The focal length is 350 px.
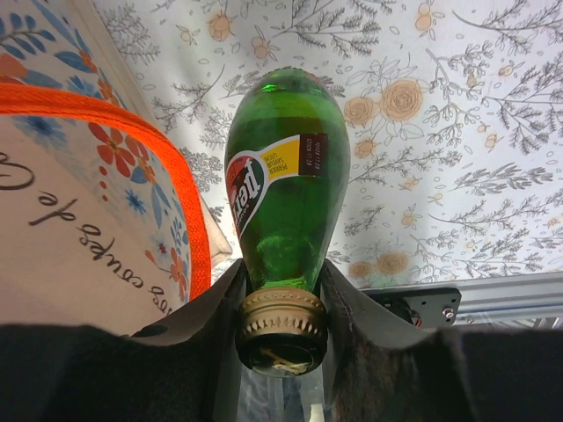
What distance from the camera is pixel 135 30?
0.939ft

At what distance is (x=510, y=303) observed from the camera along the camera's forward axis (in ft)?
1.583

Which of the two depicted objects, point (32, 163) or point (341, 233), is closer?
point (32, 163)

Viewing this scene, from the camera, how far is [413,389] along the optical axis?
3.8 centimetres

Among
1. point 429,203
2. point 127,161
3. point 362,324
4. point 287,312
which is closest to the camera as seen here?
point 362,324

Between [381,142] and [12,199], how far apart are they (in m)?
0.300

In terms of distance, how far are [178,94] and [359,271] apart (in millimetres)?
294

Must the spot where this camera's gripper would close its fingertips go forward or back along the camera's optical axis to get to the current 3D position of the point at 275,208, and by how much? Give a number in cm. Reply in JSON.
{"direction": "back", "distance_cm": 2.6}

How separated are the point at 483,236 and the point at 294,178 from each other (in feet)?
1.234

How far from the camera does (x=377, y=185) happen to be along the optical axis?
0.373 m

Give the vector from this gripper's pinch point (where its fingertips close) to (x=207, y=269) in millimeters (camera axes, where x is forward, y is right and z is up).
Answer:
(73, -49, -17)

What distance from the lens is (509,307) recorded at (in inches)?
19.11

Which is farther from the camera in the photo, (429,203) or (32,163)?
(429,203)

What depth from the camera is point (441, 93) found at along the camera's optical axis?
321 mm

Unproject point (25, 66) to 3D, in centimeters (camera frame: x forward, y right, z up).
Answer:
(19.8, -15.0, 8.7)

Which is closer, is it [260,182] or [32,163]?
[260,182]

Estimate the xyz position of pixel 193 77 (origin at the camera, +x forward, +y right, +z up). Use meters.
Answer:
(0.308, -0.082, 0.123)

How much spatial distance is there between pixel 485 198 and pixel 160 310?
1.175 feet

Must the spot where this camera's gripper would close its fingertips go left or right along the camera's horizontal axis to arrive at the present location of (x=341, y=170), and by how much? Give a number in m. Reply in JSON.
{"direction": "right", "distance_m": 0.025}

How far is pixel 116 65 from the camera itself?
0.974 feet

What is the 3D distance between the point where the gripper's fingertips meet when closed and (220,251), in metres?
0.272

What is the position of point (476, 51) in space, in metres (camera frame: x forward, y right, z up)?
(0.302, 0.170, 0.145)

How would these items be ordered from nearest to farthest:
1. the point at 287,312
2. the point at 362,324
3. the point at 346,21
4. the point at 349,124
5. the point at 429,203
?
1. the point at 362,324
2. the point at 287,312
3. the point at 346,21
4. the point at 349,124
5. the point at 429,203

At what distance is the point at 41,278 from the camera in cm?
14.7

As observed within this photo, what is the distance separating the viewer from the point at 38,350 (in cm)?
3.2

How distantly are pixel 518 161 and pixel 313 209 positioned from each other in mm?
339
